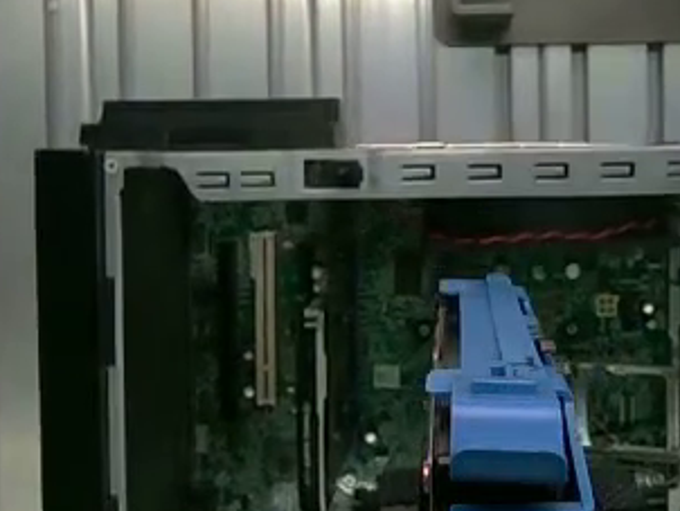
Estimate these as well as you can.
(1) how about pixel <559, 458>, is it farther than 30 cm from the camera
Return JSON.
Solution: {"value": false}
(2) how about pixel <417, 383>, is it farther than 20 cm from the camera
Return JSON.
Solution: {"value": true}
(3) how about pixel <374, 7>, is it farther than 110 cm from the camera
Return JSON.
Solution: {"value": false}
(4) how about pixel <588, 345>, is it farther than 30 cm from the camera
Return JSON.
Solution: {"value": true}
(5) how about pixel <138, 241>, is it farther than 10 cm from the camera
Return JSON.
Solution: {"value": true}
(6) how about pixel <658, 19>, is it farther than 90 cm from the camera
Return JSON.
Solution: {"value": false}
(7) Need depth of pixel <532, 57> from the camera. I need it in centimetres. A rough figure will do. Return JSON.
Solution: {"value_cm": 45}
